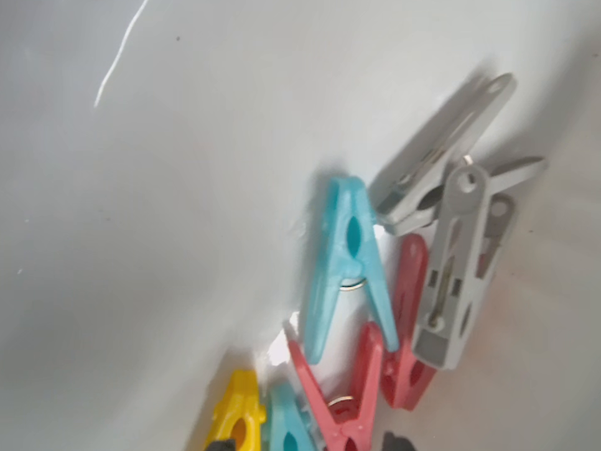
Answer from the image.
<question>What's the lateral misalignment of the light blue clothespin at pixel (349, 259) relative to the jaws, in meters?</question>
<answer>Close to 0.023 m right.</answer>
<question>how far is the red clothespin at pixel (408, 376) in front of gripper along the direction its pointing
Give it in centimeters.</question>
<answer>The red clothespin at pixel (408, 376): 4.3 cm.</answer>
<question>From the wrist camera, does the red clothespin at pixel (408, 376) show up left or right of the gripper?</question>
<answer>Right, judging by the image.</answer>
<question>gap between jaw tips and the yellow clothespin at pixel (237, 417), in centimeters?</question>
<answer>4.7 cm in a straight line.</answer>
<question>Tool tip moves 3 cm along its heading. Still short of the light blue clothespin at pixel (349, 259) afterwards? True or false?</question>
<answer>True.</answer>
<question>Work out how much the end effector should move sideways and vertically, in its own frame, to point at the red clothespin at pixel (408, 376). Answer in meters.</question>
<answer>To line the gripper up with the red clothespin at pixel (408, 376) in its own frame, it should move 0.045 m right and 0.028 m down.</answer>
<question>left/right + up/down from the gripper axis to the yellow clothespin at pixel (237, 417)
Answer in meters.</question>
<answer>Move the gripper 0.013 m left and 0.033 m down.</answer>
